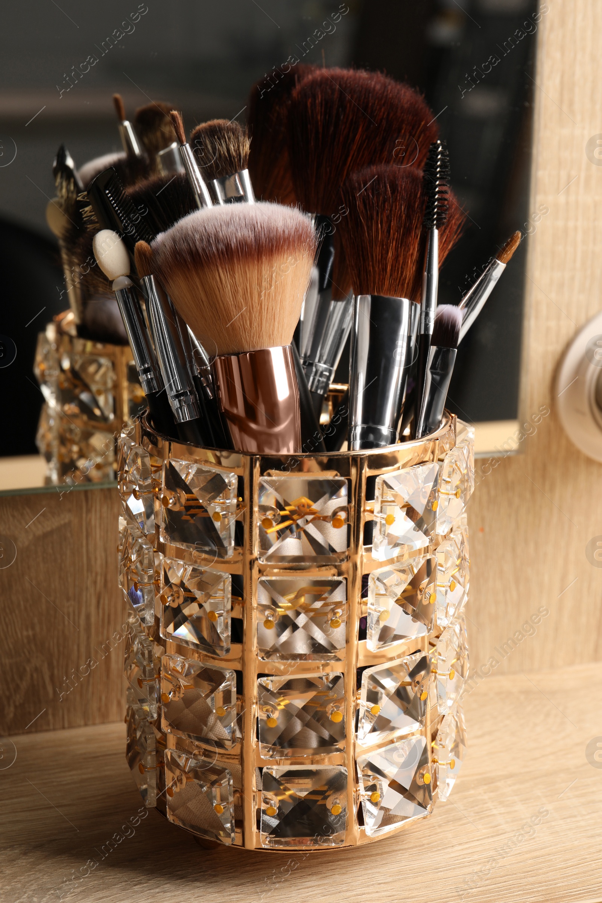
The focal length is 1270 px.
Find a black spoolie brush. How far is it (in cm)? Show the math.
Location: (430, 262)
Edges: (414, 424), (439, 140)
Size in the image = sqrt((439 - 414)**2 + (424 - 140)**2) = 285 px
True size ~ 8.4 cm
Distance from the camera = focal length * true size / size in the image = 1270 * 8.4 / 285 = 37.4 cm
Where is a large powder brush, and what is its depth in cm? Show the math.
Location: (245, 310)
Edges: (225, 207), (270, 452)
Size in the image = sqrt((270 - 225)**2 + (452 - 207)**2) = 249 px
True size ~ 7.0 cm
Distance from the camera = focal length * true size / size in the image = 1270 * 7.0 / 249 = 35.7 cm
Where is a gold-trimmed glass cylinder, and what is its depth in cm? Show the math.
Location: (296, 635)
Edges: (289, 848), (300, 454)
Size in the image = sqrt((300 - 289)**2 + (848 - 454)**2) = 394 px
True size ~ 11.3 cm
Distance from the camera = focal length * true size / size in the image = 1270 * 11.3 / 394 = 36.4 cm
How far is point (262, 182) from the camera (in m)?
0.421
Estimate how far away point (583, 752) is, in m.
0.448
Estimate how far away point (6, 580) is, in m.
0.447
